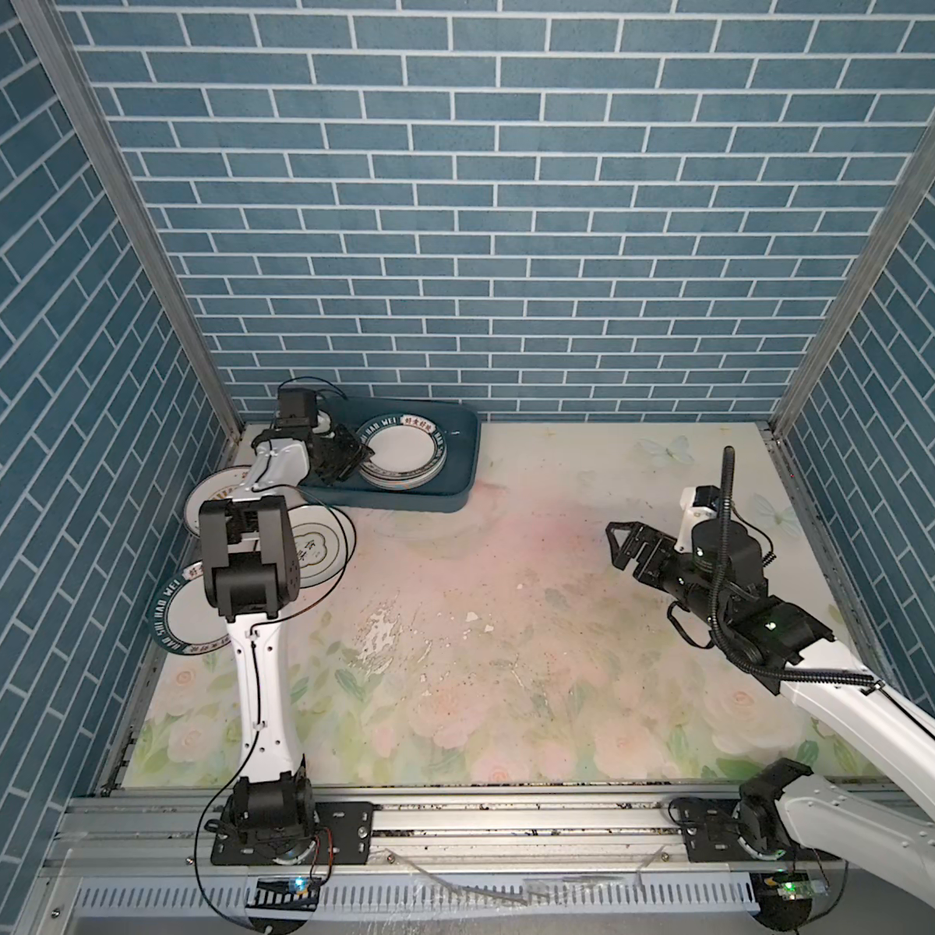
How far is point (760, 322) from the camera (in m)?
1.093
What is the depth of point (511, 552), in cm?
105.0
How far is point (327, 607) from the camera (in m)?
0.970
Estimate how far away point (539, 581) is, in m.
1.001
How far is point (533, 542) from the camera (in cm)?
106.5
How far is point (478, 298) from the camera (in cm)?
105.4
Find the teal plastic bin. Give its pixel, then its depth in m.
(458, 418), 1.203 m
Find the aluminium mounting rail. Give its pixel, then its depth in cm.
(449, 858), 74.3 cm
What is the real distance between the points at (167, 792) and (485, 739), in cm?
44.8
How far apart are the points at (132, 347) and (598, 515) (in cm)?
86.2
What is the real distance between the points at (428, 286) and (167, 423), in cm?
53.2
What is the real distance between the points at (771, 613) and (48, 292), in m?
0.968
